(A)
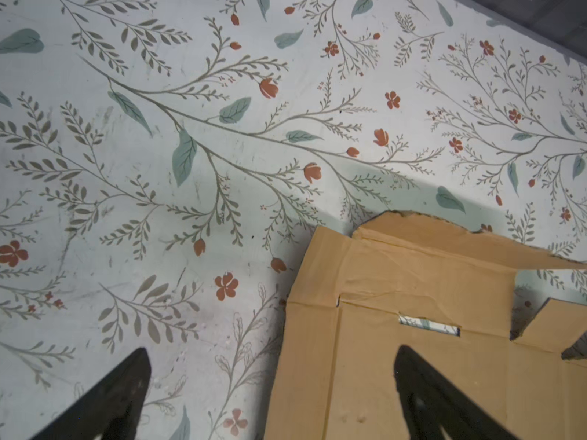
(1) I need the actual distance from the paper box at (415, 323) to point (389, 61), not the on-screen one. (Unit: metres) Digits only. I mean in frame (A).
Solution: 0.222
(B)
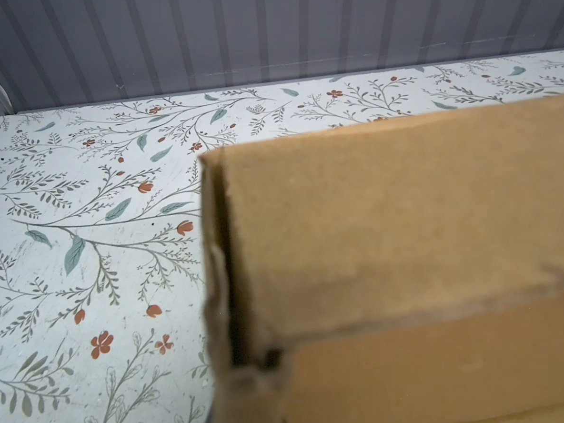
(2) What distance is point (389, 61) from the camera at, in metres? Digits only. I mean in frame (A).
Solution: 0.245
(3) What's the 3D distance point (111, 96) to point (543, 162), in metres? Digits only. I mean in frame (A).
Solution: 0.406
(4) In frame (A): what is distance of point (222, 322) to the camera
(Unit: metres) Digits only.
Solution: 0.162
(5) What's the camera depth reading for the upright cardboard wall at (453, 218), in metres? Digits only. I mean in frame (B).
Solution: 0.053
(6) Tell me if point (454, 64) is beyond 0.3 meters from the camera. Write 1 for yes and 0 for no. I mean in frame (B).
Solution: 1
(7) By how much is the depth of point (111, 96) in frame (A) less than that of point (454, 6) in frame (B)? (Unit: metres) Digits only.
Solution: 0.276
